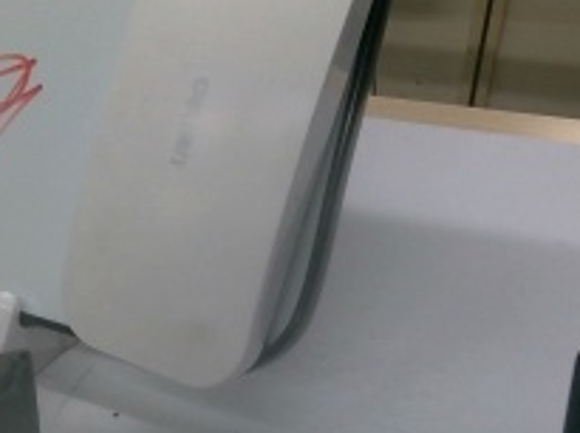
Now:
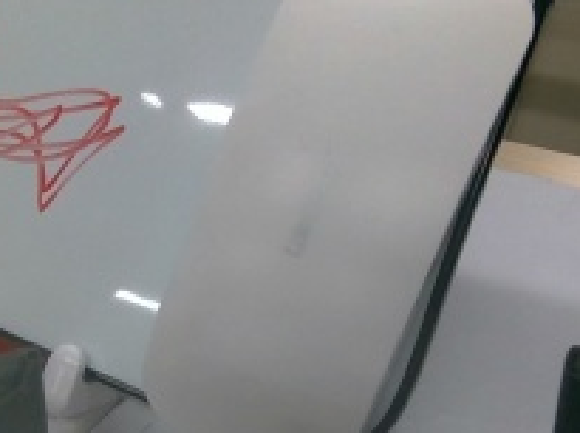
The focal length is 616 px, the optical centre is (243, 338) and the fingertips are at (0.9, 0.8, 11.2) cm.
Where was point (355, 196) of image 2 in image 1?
[229, 105]
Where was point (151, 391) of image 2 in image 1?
[72, 320]
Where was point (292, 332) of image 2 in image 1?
[184, 239]
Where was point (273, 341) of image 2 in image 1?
[168, 250]
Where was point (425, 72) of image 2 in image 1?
out of view
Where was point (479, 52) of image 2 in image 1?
out of view
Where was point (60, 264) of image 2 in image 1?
out of view
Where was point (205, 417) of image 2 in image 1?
[117, 331]
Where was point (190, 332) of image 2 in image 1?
[99, 258]
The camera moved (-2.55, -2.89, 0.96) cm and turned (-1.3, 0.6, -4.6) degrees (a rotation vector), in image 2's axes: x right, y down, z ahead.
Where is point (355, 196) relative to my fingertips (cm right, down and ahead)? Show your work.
Same point in image 1: (229, 105)
Lens distortion: small
Corrected for the turn = (229, 105) rotated by (1.3, -0.6, 4.6) degrees = (242, 88)
Disparity in x = 242 − 355 = -113 px
Pixels from centre = 242 − 243 = -1 px
Depth = (focal length × move right − pixels from centre × move ahead) / disparity = (616 × (-2.55) − (-1) × 0.96) / (-113) = (-1570.8 − (-0.96)) / (-113) = -1569.84 / (-113) = 13.9 cm
Right of the camera = (x − centre x) × depth / focal length = (355 − 243) × 13.9 / 616 = 2.5 cm
Down from the camera = (y − centre y) × depth / focal length = (196 − 338) × 13.9 / 616 = -3.2 cm
From the fingertips = (right, down, depth) − fingertips = (2.5, -3.2, 13.9) − (0.9, 0.8, 11.2) = (1.6, -4.0, 2.7) cm
Between the fingers? no
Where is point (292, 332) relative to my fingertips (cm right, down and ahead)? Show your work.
Same point in image 1: (184, 239)
Lens distortion: small
Corrected for the turn = (184, 239) rotated by (1.3, -0.6, 4.6) degrees = (186, 220)
Disparity in y = 220 − 332 = -112 px
Pixels from centre = 220 − 338 = -118 px
Depth = (focal length × move down − pixels from centre × move ahead) / disparity = (616 × (-2.89) − (-118) × 0.96) / (-112) = (-1780.24 − (-113.28)) / (-112) = -1666.96 / (-112) = 14.9 cm
Right of the camera = (x − centre x) × depth / focal length = (292 − 243) × 14.9 / 616 = 1.2 cm
Down from the camera = (y − centre y) × depth / focal length = (332 − 338) × 14.9 / 616 = -0.1 cm
From the fingertips = (right, down, depth) − fingertips = (1.2, -0.1, 14.9) − (0.9, 0.8, 11.2) = (0.3, -0.9, 3.7) cm
Between the fingers? no
